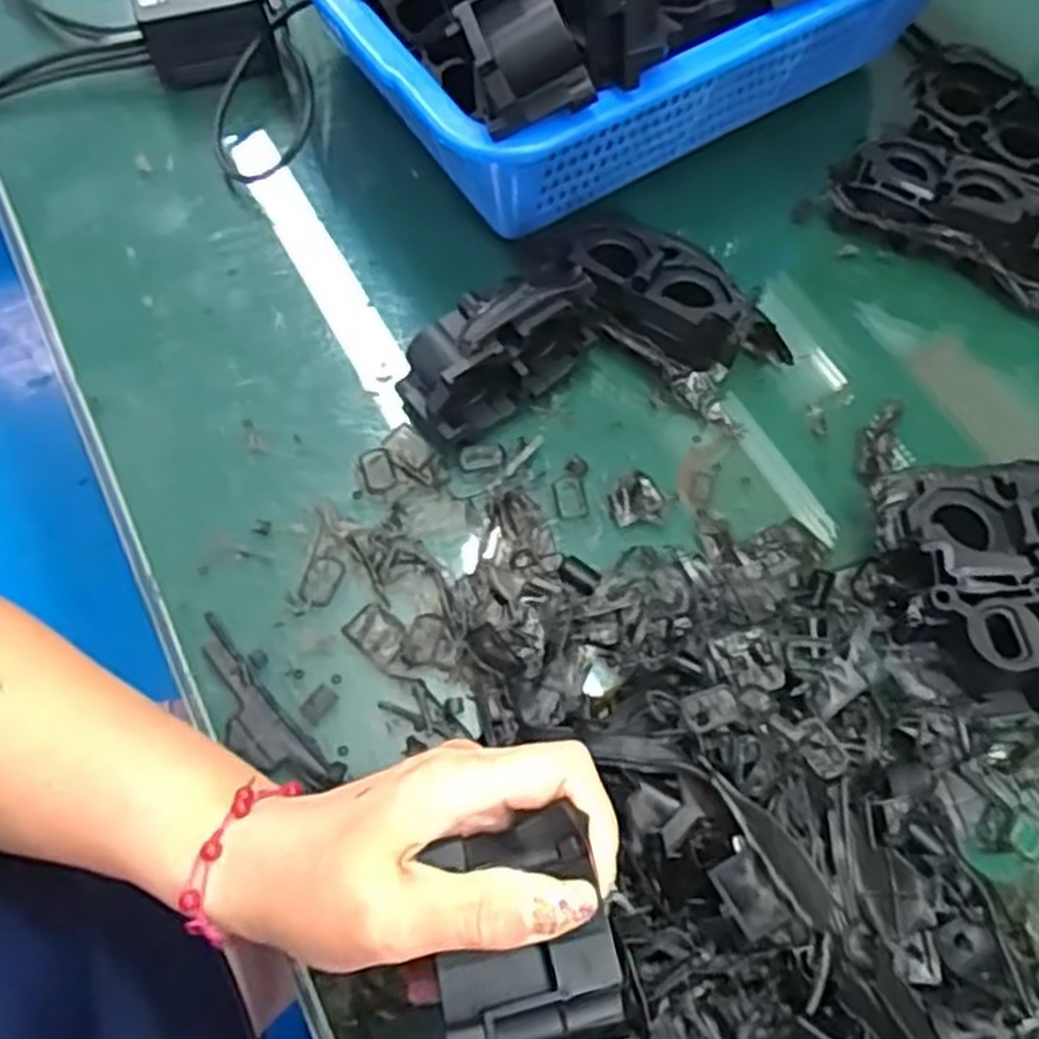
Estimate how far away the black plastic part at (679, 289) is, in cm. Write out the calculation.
Endpoints: (581, 224), (786, 364)
Real size ≈ 13.4 cm
Apparent size = √((786 - 581)² + (364 - 224)²) = 248 px
Focal length ≈ 870 px
Depth = focal length · real size / apparent size = 870 · 13.4 / 248 = 47.0 cm
